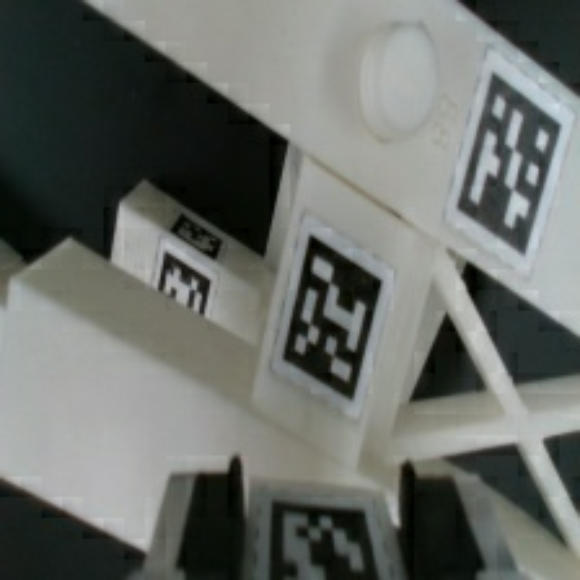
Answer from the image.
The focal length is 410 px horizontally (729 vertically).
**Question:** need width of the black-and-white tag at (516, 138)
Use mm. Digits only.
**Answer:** 27

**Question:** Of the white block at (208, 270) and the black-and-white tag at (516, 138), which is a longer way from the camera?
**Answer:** white block

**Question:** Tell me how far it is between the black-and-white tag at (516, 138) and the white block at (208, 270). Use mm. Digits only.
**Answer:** 121

